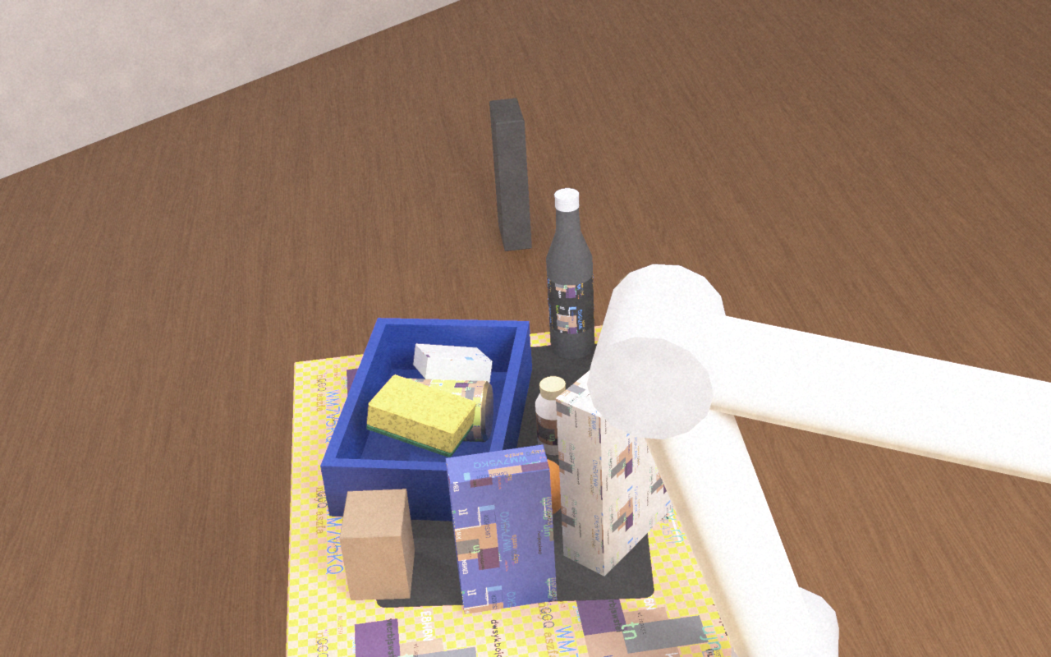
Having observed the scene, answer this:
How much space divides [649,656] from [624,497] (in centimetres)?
16.6

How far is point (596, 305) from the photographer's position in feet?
11.384

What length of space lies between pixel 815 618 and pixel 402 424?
1.777ft

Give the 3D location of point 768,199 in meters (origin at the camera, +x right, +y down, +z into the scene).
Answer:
(0.750, -0.397, 3.916)

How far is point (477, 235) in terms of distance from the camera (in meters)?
3.829

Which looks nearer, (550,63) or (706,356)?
(706,356)

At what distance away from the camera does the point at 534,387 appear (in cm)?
163.9

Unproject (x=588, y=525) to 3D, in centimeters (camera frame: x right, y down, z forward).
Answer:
(6.6, 20.6, 132.5)

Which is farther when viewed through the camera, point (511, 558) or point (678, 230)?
point (678, 230)

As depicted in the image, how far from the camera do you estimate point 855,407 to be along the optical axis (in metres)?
0.888

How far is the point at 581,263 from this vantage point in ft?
5.293

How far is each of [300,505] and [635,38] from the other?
3.947m

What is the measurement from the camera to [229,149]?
14.545ft

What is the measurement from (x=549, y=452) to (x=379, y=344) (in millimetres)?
267

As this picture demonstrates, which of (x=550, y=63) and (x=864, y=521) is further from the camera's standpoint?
(x=550, y=63)

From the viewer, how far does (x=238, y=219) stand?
3993 mm

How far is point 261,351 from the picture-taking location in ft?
11.044
